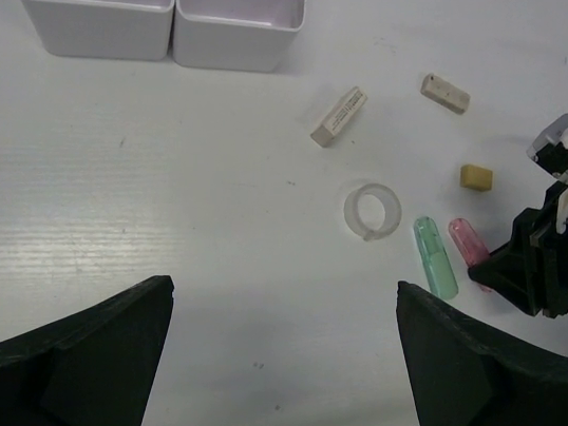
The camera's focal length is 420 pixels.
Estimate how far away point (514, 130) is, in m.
0.471
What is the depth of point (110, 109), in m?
0.325
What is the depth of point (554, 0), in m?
0.514
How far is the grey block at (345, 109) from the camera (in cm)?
37.6
